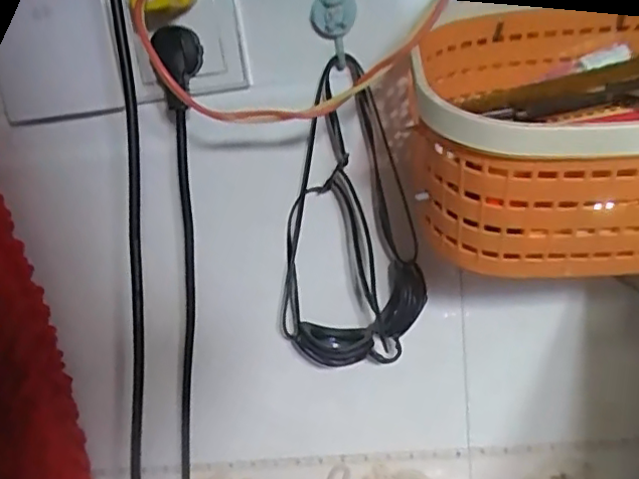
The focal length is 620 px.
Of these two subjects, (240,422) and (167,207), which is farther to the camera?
(240,422)

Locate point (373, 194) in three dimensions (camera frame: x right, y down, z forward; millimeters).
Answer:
(39, -32, 440)

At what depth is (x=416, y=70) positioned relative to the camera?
1.033 ft

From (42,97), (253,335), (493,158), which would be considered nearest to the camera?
(493,158)

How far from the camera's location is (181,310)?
478mm

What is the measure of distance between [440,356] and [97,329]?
272 millimetres

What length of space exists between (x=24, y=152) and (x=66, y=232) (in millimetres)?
67

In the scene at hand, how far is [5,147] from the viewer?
45.8cm

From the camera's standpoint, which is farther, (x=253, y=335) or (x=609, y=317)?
(x=253, y=335)

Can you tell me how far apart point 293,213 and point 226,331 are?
0.112 metres

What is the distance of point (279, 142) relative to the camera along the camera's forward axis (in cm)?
44.3

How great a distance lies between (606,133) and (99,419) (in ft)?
1.438

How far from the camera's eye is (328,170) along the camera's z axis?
1.432 feet

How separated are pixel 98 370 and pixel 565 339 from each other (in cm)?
36.5

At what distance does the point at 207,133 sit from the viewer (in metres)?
0.446

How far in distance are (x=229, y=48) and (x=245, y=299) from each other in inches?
7.34

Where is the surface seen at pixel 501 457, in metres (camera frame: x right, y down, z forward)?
(0.146, 0.175, 0.499)

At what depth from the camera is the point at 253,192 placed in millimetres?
459

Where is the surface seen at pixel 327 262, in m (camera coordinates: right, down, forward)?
(0.006, 0.018, 0.490)

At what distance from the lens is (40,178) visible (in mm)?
468

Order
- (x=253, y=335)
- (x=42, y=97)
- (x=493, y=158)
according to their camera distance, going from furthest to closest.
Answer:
(x=253, y=335)
(x=42, y=97)
(x=493, y=158)

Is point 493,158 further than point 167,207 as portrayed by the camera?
No

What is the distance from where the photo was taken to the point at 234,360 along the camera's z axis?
1.631ft
